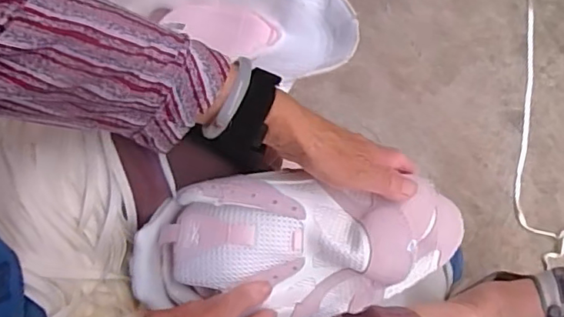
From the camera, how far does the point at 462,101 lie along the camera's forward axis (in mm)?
945

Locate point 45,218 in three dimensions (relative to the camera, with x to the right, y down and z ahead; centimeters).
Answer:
(-19.8, 5.1, 46.1)

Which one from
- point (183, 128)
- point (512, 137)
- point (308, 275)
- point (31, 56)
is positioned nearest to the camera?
point (31, 56)

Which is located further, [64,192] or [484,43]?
[484,43]

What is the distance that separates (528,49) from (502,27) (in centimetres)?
6.3

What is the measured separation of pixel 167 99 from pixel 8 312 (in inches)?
7.10

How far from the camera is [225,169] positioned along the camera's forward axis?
481 mm

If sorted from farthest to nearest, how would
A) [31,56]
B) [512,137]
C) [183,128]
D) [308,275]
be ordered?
1. [512,137]
2. [308,275]
3. [183,128]
4. [31,56]

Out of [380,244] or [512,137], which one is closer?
[380,244]

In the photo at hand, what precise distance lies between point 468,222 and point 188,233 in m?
0.567

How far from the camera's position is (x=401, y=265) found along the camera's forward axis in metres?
0.434

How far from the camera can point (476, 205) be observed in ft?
2.861

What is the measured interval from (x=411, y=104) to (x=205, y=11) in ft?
1.603

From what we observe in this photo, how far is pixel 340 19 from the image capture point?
1.611 ft

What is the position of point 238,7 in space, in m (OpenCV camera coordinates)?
(-0.043, -0.148, 0.540)

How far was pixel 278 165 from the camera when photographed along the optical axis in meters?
0.490

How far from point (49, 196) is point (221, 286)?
16.3cm

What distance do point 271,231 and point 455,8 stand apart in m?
0.756

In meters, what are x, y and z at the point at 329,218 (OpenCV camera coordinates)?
(0.040, 0.050, 0.448)

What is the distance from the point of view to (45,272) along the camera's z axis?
0.463 m

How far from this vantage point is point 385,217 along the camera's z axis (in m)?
0.441

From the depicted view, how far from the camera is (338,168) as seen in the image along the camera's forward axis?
0.415m

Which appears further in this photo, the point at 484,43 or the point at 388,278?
the point at 484,43
